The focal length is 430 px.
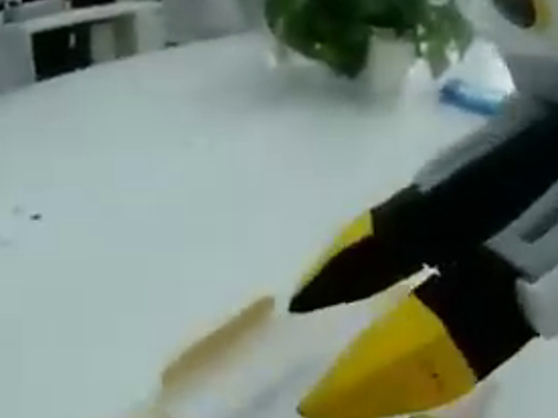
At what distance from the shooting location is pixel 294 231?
372 millimetres

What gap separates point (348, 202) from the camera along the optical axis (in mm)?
416

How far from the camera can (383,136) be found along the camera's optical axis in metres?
0.57

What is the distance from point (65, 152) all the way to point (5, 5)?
3193mm

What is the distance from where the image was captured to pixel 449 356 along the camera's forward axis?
9.9 centimetres

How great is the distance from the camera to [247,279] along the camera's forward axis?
0.32 meters

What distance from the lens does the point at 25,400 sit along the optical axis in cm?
21.0

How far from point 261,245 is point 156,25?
233.7 cm

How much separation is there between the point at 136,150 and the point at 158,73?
1.409ft

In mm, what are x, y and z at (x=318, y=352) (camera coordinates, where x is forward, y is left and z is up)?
(258, -24, -90)

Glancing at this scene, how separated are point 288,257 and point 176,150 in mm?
249

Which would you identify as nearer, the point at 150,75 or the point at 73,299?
the point at 73,299

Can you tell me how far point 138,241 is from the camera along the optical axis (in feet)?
1.16

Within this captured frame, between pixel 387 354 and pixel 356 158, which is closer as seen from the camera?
pixel 387 354

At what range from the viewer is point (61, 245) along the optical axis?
34.6 centimetres

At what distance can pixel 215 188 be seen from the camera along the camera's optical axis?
1.420ft

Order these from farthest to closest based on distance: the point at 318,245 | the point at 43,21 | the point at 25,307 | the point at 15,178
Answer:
the point at 43,21, the point at 15,178, the point at 318,245, the point at 25,307

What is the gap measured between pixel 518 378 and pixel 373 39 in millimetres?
559

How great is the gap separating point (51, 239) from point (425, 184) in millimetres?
332

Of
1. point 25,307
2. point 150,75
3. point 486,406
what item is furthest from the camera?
point 150,75

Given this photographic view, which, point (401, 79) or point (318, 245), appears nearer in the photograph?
point (318, 245)

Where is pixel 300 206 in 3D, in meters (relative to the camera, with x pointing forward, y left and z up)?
(0.406, -0.020, 0.002)

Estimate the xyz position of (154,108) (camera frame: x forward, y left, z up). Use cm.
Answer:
(66.4, 20.1, 16.4)
